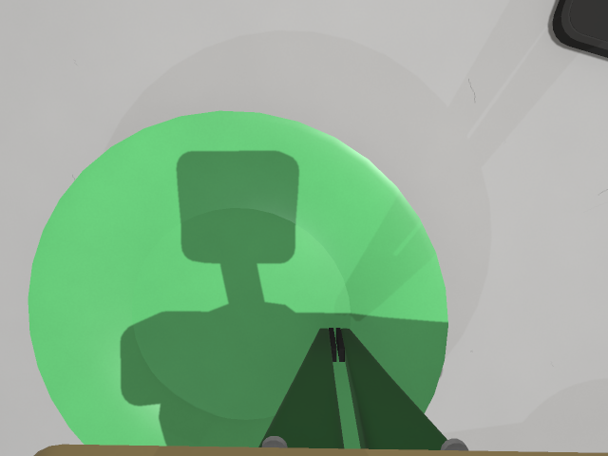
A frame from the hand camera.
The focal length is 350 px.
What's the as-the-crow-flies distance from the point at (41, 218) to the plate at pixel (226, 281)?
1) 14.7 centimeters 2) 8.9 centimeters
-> 2) 8.9 centimeters
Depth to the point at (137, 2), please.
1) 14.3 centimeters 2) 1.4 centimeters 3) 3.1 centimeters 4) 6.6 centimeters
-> 1) 14.3 centimeters
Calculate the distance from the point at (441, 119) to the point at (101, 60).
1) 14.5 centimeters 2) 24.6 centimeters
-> 1) 14.5 centimeters
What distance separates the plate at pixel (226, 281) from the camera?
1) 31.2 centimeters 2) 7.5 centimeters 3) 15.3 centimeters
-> 3) 15.3 centimeters
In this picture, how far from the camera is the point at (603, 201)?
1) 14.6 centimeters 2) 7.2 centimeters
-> 1) 14.6 centimeters
